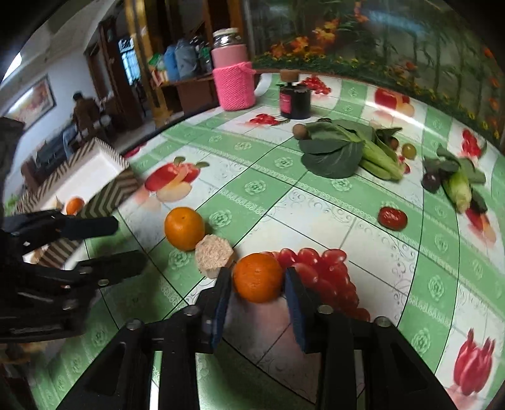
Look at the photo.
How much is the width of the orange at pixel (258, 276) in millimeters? 30
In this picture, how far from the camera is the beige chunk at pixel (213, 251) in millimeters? 126
